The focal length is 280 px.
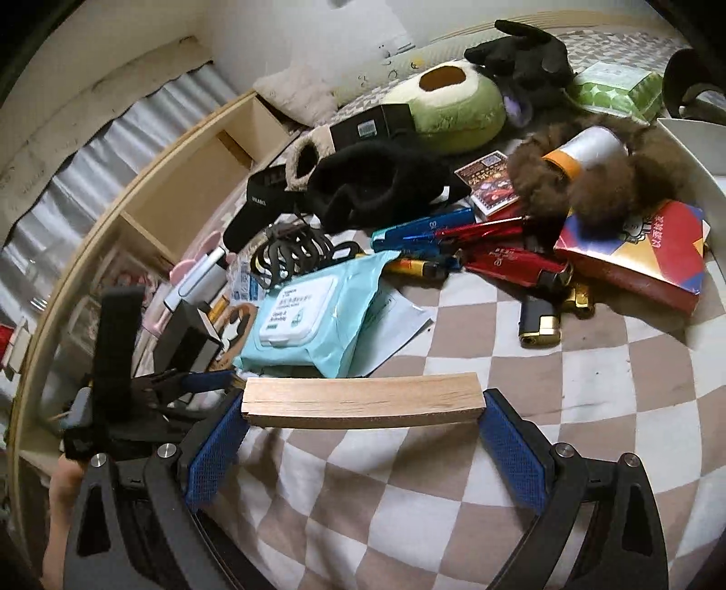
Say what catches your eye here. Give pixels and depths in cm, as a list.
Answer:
- pale wooden block (361, 400): 10.4 cm

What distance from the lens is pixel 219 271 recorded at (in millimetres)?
405

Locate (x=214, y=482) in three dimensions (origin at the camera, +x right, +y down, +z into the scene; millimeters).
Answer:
(-48, 54, 67)

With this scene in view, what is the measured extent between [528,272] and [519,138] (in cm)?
22.0

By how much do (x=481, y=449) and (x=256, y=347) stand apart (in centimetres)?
18.8

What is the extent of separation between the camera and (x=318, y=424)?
0.10 metres

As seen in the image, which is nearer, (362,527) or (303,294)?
(362,527)

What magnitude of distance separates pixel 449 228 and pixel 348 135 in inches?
7.16

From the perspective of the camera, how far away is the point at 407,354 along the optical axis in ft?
0.56

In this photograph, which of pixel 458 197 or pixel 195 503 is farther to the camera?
pixel 458 197

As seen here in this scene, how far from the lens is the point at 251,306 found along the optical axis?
30.7cm

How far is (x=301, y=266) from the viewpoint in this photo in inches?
10.19

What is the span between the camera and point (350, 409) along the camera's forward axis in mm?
101

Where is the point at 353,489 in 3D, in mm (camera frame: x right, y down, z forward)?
(-7, 95, 129)

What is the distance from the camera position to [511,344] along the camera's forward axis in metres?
0.14

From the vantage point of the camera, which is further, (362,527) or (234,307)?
(234,307)

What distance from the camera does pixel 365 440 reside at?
14.7cm

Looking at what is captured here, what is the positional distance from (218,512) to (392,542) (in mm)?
156
